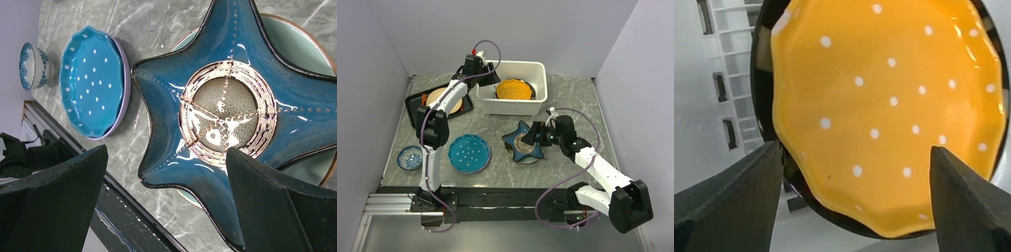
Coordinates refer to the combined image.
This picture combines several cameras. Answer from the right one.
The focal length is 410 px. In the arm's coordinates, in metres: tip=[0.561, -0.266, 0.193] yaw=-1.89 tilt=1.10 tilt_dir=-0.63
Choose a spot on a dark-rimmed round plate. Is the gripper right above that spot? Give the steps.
Dark-rimmed round plate: at (761, 67)
Spot straight below the gripper: (774, 154)
Error right in the picture: about -0.008 m
Error up in the picture: about 0.051 m
Picture right, in the arm's axes = (cos(yaw), sin(yaw)) = (cos(-1.89), sin(-1.89)) = (-0.314, -0.949)
Picture up, in the arm's axes = (-sin(yaw), cos(yaw)) = (0.949, -0.314)
Move = error right * picture right + error up * picture up = -0.008 * (-0.314, -0.949) + 0.051 * (0.949, -0.314) = (0.051, -0.008) m
New position = tip + move = (0.561, -0.266) + (0.051, -0.008) = (0.612, -0.274) m
Distance to move = sqrt(0.051^2 + (-0.008)^2) = 0.052 m
Lined up (within 0.02 m)? 0.052 >= 0.02, so no
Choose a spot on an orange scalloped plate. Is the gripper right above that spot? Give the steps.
Orange scalloped plate: at (890, 88)
Spot straight below the gripper: (774, 154)
Error right in the picture: about 0.082 m
Error up in the picture: about 0.047 m
Picture right, in the arm's axes = (cos(yaw), sin(yaw)) = (cos(-1.89), sin(-1.89)) = (-0.314, -0.949)
Picture up, in the arm's axes = (-sin(yaw), cos(yaw)) = (0.949, -0.314)
Move = error right * picture right + error up * picture up = 0.082 * (-0.314, -0.949) + 0.047 * (0.949, -0.314) = (0.019, -0.093) m
New position = tip + move = (0.561, -0.266) + (0.019, -0.093) = (0.580, -0.359) m
Distance to move = sqrt(0.019^2 + (-0.093)^2) = 0.095 m
Lined up (within 0.02 m)? 0.095 >= 0.02, so no
